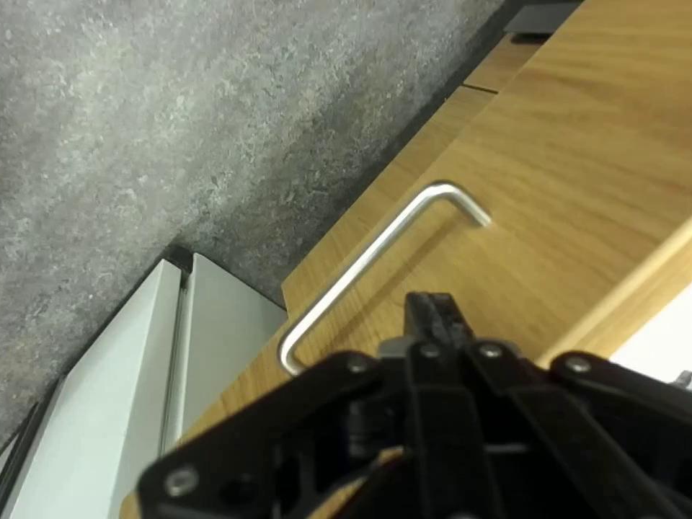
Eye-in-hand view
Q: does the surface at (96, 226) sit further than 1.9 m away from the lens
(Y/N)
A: N
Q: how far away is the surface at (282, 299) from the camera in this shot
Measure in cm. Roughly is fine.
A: 108 cm
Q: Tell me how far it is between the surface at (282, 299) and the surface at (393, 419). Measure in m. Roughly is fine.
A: 0.97 m
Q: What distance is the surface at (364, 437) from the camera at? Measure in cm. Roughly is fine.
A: 12 cm
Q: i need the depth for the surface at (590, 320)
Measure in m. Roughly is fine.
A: 0.16 m
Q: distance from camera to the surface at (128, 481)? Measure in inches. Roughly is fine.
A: 18 in
